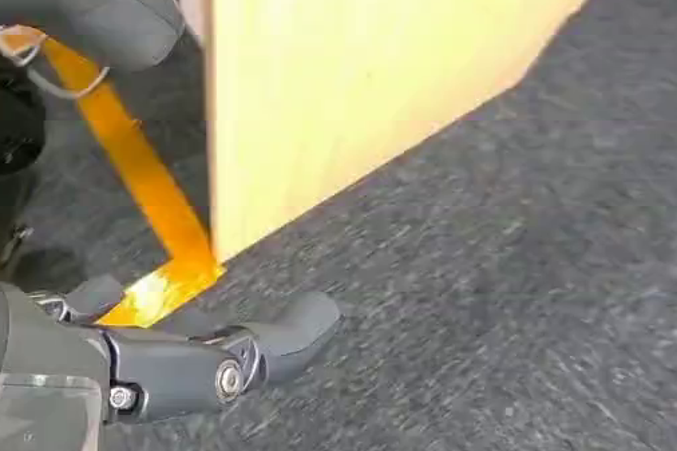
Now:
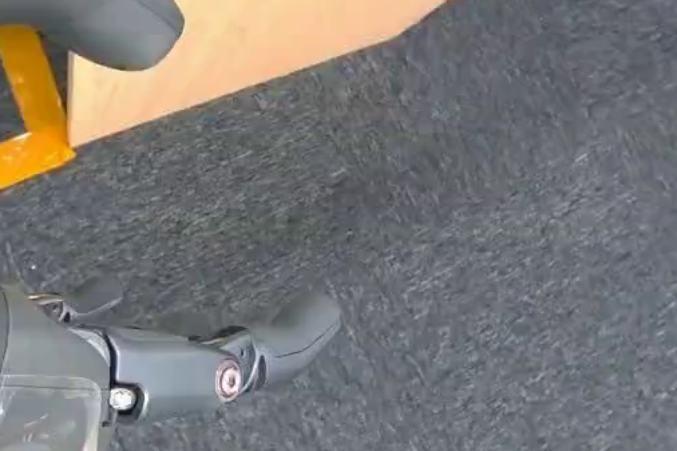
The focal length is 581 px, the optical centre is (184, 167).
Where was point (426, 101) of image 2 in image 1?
[582, 133]
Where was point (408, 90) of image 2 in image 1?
[557, 127]
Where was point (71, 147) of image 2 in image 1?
[219, 264]
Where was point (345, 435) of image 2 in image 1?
out of view
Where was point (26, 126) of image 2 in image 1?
[169, 253]
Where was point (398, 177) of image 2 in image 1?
[585, 218]
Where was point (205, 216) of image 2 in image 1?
[379, 305]
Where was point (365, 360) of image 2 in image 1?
[644, 447]
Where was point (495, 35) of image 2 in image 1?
[631, 51]
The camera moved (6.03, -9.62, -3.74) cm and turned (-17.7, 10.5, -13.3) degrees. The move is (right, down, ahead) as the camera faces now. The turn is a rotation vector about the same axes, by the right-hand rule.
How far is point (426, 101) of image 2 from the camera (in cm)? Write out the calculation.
Same point in image 1: (582, 133)
Lens distortion: small
Without the rotation = (582, 133) rotated by (17.7, -10.5, 13.3) degrees = (472, 36)
Disparity in y = 36 - 101 = -65 px
Pixels from centre = 36 - 167 = -131 px
Depth = (focal length · move down - pixels from centre · move ahead) / disparity = (581 · (-9.62) - (-131) · (-3.74)) / (-65) = (-5589.22 - 489.94) / (-65) = -6079.16 / (-65) = 93.5 cm
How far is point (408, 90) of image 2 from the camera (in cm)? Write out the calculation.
Same point in image 1: (557, 127)
Lens distortion: small
Without the rotation = (557, 127) rotated by (17.7, -10.5, 13.3) degrees = (454, 25)
Disparity in y = 25 - 90 = -65 px
Pixels from centre = 25 - 167 = -142 px
Depth = (focal length · move down - pixels from centre · move ahead) / disparity = (581 · (-9.62) - (-142) · (-3.74)) / (-65) = (-5589.22 - 531.08) / (-65) = -6120.3 / (-65) = 94.2 cm
